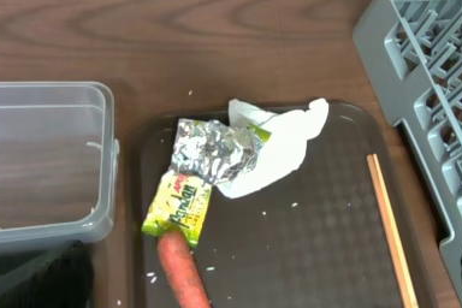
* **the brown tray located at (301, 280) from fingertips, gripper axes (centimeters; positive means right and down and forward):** [2.4, 24.9, 21.4]
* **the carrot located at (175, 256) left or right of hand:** left
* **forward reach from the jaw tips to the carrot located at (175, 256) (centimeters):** 19.6
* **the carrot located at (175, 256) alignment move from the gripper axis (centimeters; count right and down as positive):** [-9.5, 19.8]
